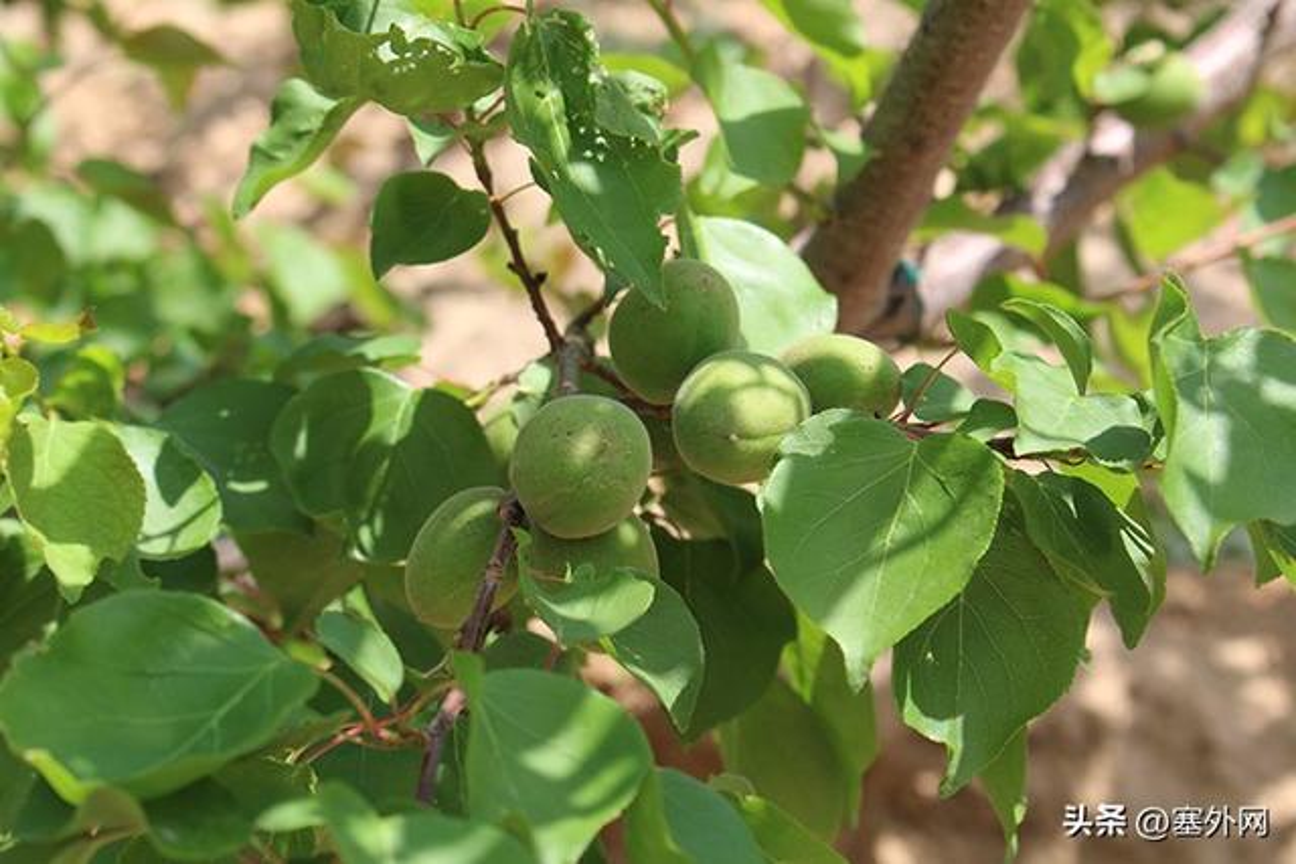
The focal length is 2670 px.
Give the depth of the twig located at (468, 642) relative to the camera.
577 mm

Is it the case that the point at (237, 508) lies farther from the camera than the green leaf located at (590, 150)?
yep

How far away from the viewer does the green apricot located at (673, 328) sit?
642 mm

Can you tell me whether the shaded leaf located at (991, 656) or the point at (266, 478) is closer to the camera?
the shaded leaf located at (991, 656)

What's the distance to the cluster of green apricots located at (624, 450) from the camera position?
609 mm

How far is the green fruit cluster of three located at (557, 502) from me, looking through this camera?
603 mm

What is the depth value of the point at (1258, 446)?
572 mm

